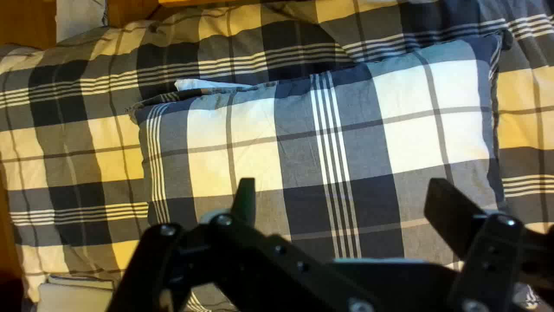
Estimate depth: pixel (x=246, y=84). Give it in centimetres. Approximately 69.7 centimetres.
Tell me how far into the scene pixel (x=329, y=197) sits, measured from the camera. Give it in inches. Depth: 18.0 inches.
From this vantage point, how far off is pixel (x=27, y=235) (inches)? Pixel (x=27, y=235) sits about 34.3 inches away.
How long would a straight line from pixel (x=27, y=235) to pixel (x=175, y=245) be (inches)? Roughly 40.5 inches in a straight line.
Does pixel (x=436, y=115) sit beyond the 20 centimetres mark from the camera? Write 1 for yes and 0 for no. 1
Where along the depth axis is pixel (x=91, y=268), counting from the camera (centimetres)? Looks like 84.5 centimetres.
